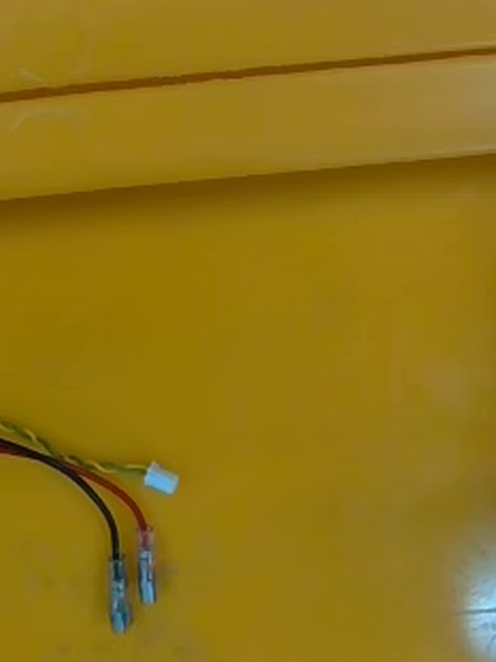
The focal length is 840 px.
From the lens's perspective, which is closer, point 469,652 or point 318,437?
point 318,437

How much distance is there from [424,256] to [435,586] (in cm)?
9.7

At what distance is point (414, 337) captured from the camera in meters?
0.223

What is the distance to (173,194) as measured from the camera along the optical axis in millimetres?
203

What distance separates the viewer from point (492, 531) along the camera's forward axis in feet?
0.802

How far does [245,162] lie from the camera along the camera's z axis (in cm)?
13.9

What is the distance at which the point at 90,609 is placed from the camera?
0.232 m

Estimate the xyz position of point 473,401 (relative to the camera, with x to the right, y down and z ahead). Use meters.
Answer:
(0.059, 0.019, 0.231)

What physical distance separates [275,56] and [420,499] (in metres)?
0.142

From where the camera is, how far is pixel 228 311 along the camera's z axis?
0.700ft

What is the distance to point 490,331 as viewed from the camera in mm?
226

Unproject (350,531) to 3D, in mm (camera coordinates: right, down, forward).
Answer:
(28, 56, 237)

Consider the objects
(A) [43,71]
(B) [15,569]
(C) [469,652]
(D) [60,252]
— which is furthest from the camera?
(C) [469,652]

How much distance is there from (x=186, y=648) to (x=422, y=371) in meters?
0.105

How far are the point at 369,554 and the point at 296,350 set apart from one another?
6.6 cm

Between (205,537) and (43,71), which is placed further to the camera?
(205,537)

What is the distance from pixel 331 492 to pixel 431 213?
3.05 inches

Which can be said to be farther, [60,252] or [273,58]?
[60,252]

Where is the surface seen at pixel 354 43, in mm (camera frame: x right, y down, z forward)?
(16, -44, 137)

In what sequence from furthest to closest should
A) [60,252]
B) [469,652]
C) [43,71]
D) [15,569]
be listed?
1. [469,652]
2. [15,569]
3. [60,252]
4. [43,71]

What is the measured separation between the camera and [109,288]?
207 millimetres

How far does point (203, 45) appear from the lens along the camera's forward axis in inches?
5.26

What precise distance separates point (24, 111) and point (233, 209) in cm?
8.1
